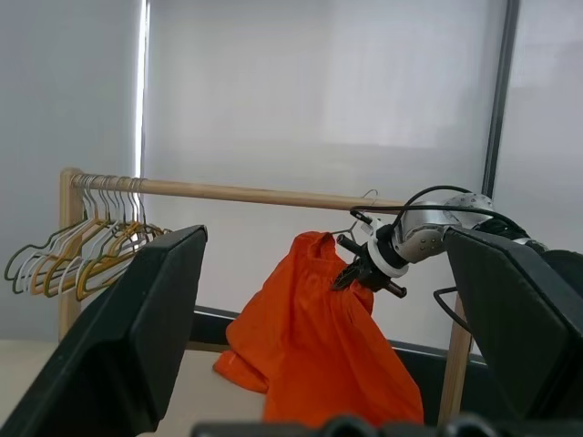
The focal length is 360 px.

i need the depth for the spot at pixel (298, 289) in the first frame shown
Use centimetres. The spot at pixel (298, 289) in the first frame shown has a depth from the camera of 64.5 cm.
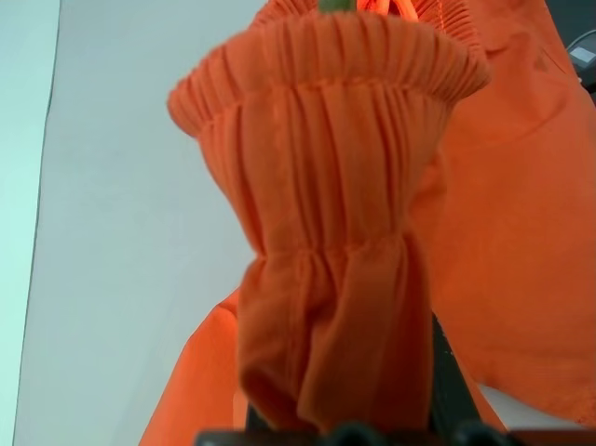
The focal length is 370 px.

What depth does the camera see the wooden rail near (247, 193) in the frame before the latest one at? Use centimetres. The distance from the camera to the wooden rail near (247, 193) in the frame before the latest one is 74.4 cm.
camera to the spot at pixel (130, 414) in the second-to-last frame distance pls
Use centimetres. The spot at pixel (130, 414) in the second-to-last frame is at a depth of 7.2 cm.
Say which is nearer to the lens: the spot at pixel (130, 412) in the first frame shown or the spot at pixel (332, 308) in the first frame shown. Between the spot at pixel (130, 412) in the first frame shown and the spot at pixel (332, 308) in the first frame shown, the one closer to the camera is the spot at pixel (130, 412) in the first frame shown.
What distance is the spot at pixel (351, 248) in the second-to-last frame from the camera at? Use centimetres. Along the camera's viewing axis, the spot at pixel (351, 248) in the second-to-last frame is 55.3 cm out.
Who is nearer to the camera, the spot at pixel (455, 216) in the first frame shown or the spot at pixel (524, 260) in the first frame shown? Between the spot at pixel (455, 216) in the first frame shown and the spot at pixel (524, 260) in the first frame shown, the one closer to the camera is the spot at pixel (524, 260) in the first frame shown.
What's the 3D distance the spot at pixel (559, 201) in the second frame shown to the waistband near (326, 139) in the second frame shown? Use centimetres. The straight-line distance between the spot at pixel (559, 201) in the second frame shown and the waistband near (326, 139) in the second frame shown is 17.5 cm.
